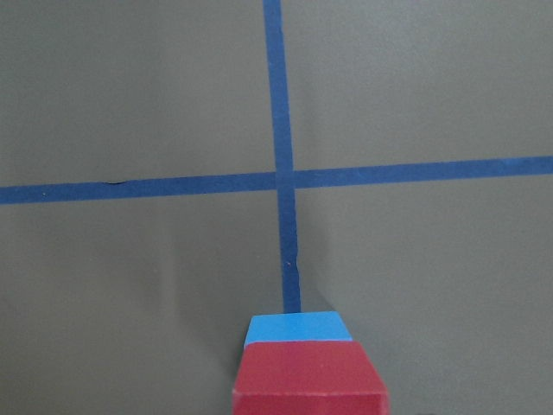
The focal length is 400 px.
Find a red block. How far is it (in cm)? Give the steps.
Pixel: (287, 378)
Edge pixels: (237, 377), (379, 377)
Apparent size = 379 - 237 = 142 px
Physical size: about 5.1 cm
Depth = focal length * physical size / apparent size = 400 * 5.1 / 142 = 14.4 cm
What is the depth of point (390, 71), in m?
0.225
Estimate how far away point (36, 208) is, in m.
0.229
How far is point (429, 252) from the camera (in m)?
0.225
